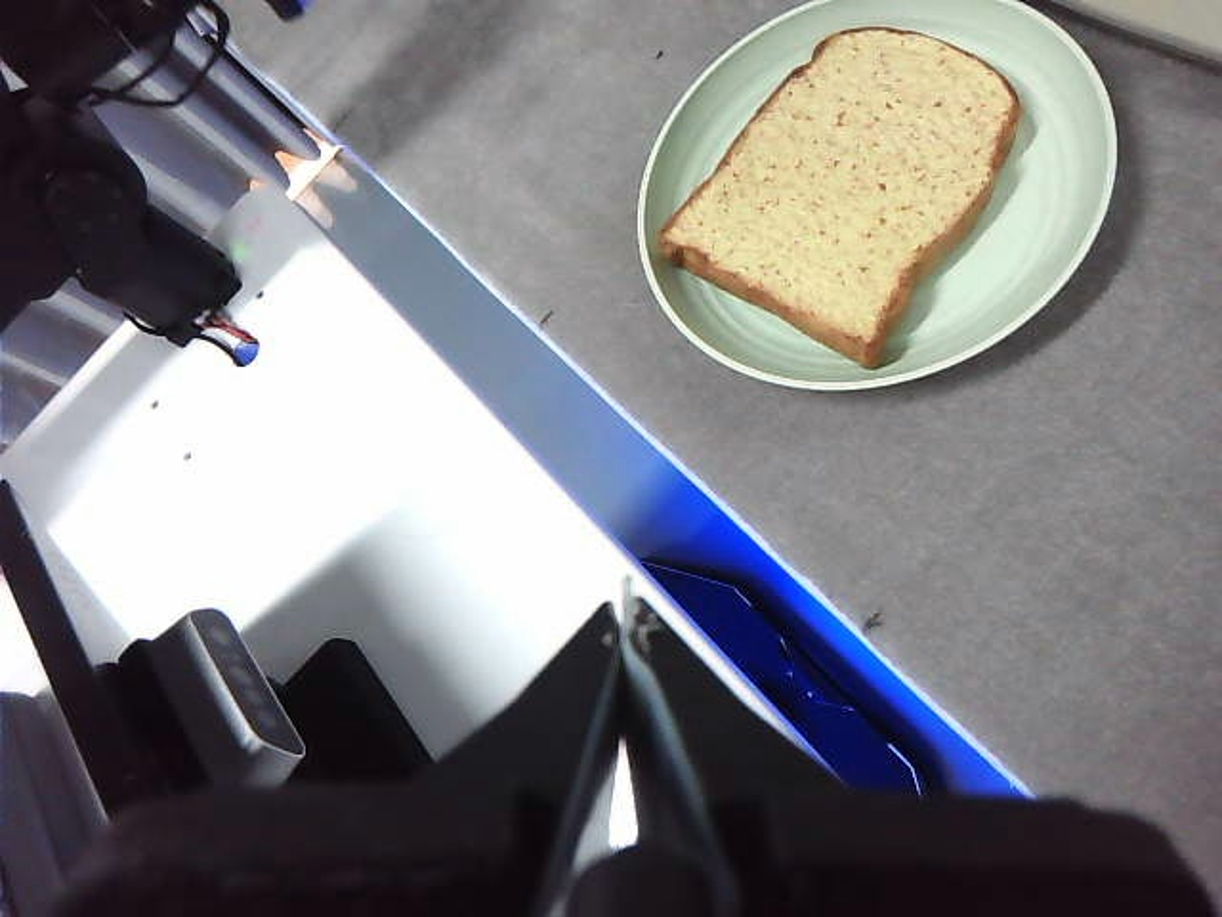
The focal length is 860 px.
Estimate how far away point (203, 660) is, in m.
0.318
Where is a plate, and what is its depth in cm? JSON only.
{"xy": [1060, 218], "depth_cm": 35.1}
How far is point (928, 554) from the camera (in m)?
0.335
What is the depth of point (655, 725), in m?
0.097
